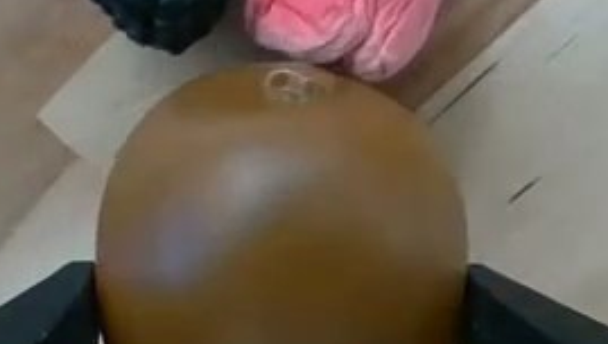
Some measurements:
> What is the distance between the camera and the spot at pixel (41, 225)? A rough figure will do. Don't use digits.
One hundred twenty-eight millimetres.
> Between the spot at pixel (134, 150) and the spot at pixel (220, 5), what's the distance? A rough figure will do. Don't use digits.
Twenty-six millimetres.
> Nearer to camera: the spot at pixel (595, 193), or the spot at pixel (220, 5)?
The spot at pixel (220, 5).
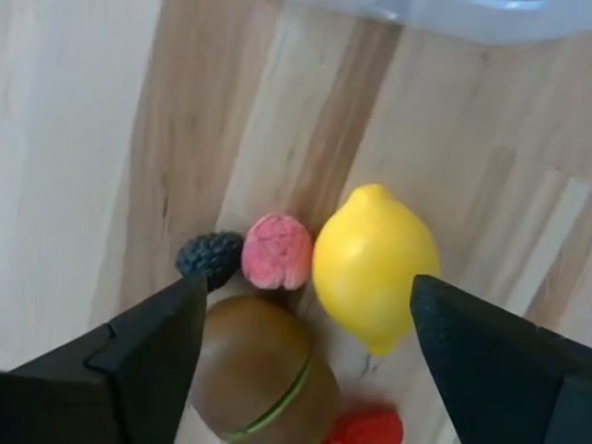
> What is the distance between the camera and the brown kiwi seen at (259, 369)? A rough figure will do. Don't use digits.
One hundred thirty-six millimetres.
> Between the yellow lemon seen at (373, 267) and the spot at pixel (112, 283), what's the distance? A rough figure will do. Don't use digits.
One hundred eighteen millimetres.
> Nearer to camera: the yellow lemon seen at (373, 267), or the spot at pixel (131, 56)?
The yellow lemon seen at (373, 267).
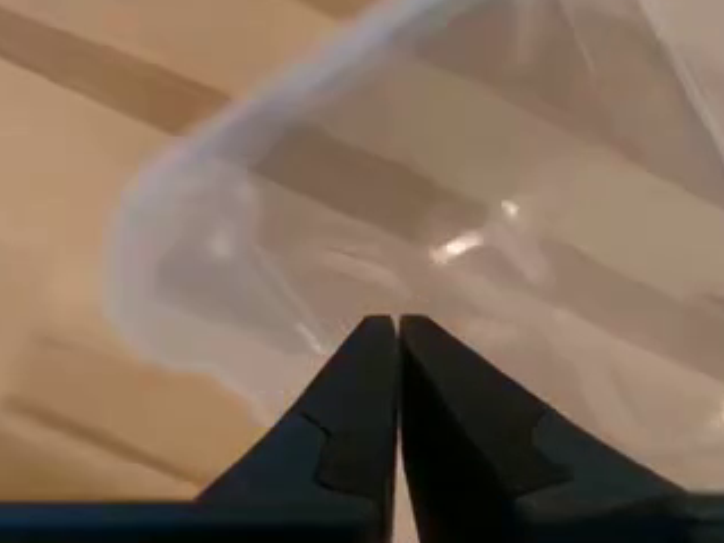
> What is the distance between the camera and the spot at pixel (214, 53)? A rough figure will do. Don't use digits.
One hundred eighty-nine millimetres.
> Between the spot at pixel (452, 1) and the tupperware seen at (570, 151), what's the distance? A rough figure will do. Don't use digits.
Fifty-three millimetres.
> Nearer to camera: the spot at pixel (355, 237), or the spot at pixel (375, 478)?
The spot at pixel (375, 478).
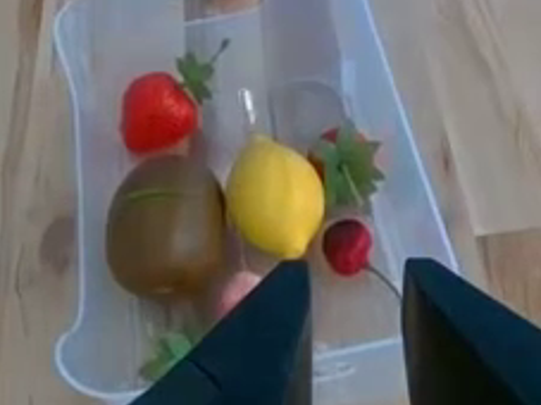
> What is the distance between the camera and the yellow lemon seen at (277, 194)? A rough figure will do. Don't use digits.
Three hundred forty-two millimetres.
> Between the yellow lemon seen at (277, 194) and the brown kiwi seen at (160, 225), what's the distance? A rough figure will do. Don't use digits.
Fifty-two millimetres.
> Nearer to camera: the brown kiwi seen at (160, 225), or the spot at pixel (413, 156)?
The brown kiwi seen at (160, 225).
